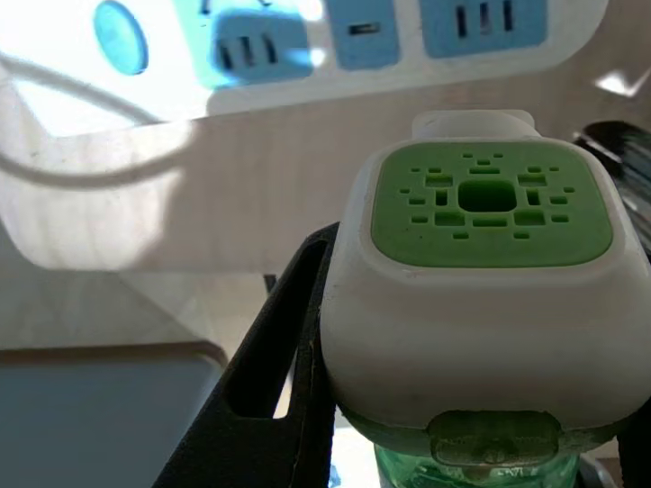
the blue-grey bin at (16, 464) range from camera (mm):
1199
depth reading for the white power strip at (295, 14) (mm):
167
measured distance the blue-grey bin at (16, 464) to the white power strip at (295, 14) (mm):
1276
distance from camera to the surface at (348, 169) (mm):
222
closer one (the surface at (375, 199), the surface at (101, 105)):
surface at (375, 199)
